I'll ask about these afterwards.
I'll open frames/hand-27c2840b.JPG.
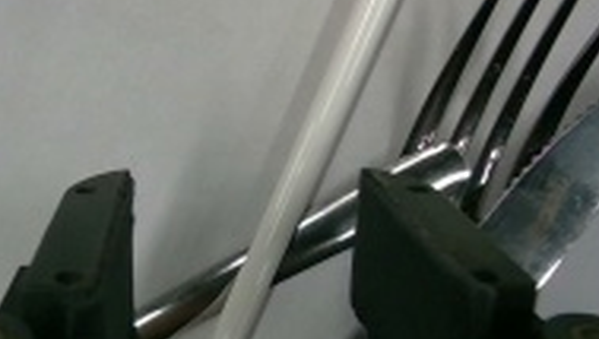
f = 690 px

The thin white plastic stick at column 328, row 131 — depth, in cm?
approximately 12.8 cm
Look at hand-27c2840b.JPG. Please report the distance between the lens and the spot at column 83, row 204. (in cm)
approximately 8.9 cm
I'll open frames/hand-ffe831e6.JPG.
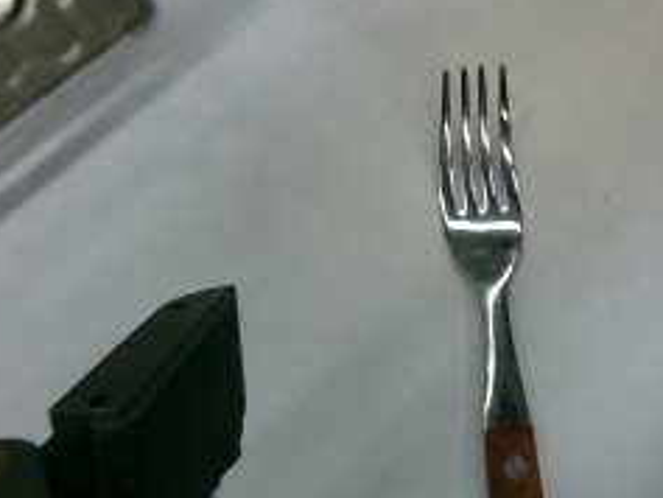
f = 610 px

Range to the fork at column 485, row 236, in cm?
approximately 18.0 cm
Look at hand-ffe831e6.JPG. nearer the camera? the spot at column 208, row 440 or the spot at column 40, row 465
the spot at column 40, row 465
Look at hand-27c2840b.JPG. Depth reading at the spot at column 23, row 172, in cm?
approximately 12.3 cm
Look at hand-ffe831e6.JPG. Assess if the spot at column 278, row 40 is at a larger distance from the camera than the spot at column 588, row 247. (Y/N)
Y
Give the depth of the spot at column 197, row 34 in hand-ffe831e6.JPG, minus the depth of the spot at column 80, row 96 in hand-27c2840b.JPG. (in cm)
9.5 cm
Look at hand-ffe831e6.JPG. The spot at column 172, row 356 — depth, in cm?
approximately 7.9 cm
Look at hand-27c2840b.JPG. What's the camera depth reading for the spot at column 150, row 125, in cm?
approximately 12.5 cm
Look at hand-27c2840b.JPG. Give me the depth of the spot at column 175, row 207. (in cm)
approximately 12.6 cm
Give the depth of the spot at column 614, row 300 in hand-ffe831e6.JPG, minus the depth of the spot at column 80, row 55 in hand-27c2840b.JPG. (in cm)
4.5 cm
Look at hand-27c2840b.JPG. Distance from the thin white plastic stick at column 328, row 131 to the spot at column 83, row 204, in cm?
approximately 5.3 cm
